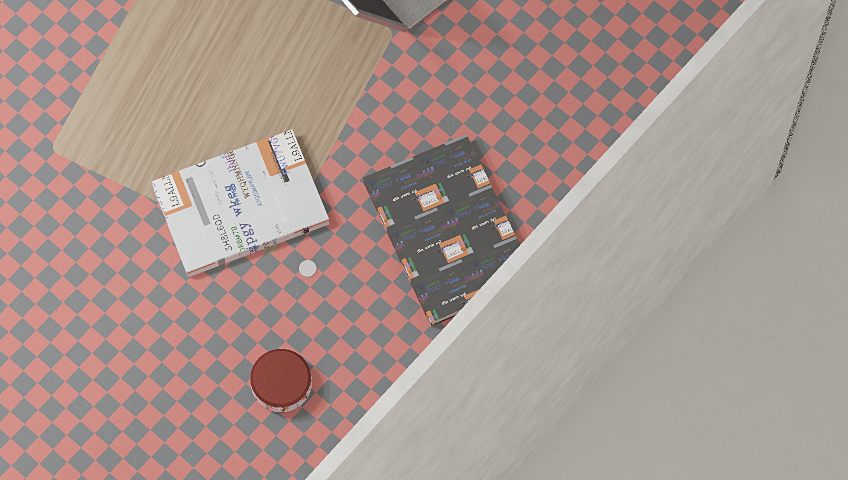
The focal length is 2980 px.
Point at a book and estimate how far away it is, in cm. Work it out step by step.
Location: (443, 224)
Endpoints: (396, 252), (500, 204)
Span in the image = sqrt((500 - 396)**2 + (252 - 204)**2) = 115 px
Physical span ~ 16.5 cm
Depth = focal length * physical span / span in the image = 2980 * 16.5 / 115 = 427.6 cm
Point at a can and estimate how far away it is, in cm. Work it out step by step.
Location: (281, 380)
Endpoints: (281, 349), (281, 411)
Span in the image = 411 - 349 = 62 px
Physical span ~ 8.8 cm
Depth = focal length * physical span / span in the image = 2980 * 8.8 / 62 = 423.0 cm
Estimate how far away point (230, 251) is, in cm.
423.2
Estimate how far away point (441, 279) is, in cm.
422.2
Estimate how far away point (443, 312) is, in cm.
420.7
